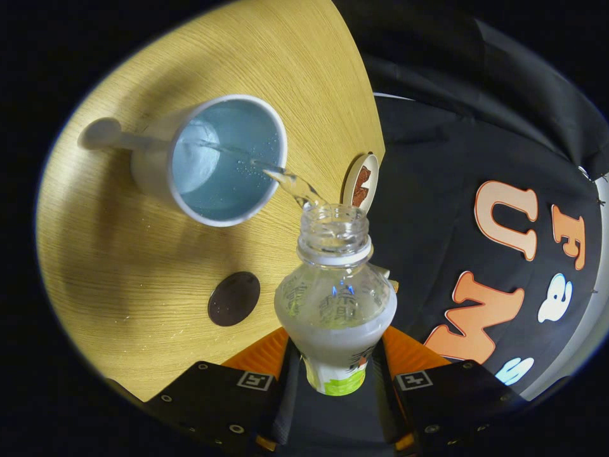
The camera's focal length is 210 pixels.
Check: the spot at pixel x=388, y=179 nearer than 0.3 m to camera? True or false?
false
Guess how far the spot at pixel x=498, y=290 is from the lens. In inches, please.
15.8 in
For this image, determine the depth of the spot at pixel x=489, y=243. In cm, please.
46.2 cm
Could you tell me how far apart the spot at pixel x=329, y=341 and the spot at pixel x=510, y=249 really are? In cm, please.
72.9 cm
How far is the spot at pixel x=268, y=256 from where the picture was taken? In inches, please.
13.6 in
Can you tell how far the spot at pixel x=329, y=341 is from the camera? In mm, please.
80 mm
